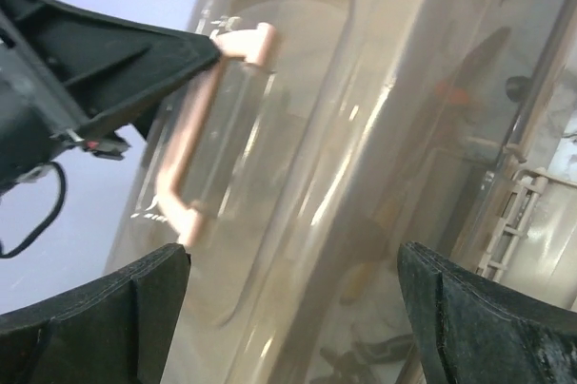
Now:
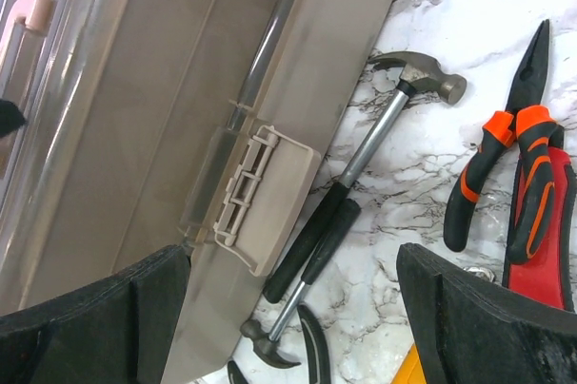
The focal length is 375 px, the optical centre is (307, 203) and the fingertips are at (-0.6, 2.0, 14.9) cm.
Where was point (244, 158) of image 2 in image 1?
[507, 209]
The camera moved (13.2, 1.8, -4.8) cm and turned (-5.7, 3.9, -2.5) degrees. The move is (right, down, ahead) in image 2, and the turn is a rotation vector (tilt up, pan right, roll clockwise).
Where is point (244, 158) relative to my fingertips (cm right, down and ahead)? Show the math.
Same point in image 1: (507, 209)
Lens distortion: small
Corrected for the turn = (507, 209) rotated by (5.7, -3.9, 2.5) degrees = (476, 180)
Parallax in x = 476 - 244 = 232 px
Pixels from centre = 476 - 307 = 169 px
Depth = (focal length * move right - pixels from centre * move ahead) / parallax = (375 * 13.2 - 169 * (-4.8)) / 232 = (4950 - (-811.2)) / 232 = 5761.2 / 232 = 24.8 cm
Right of the camera = (x - centre x) * depth / focal length = (244 - 307) * 24.8 / 375 = -4.2 cm
Down from the camera = (y - centre y) * depth / focal length = (158 - 203) * 24.8 / 375 = -3.0 cm
Offset = (right, down, depth) - fingertips = (-4.2, -3.0, 24.8) - (-0.6, 2.0, 14.9) = (-3.6, -5.0, 9.9) cm
Between the fingers? no
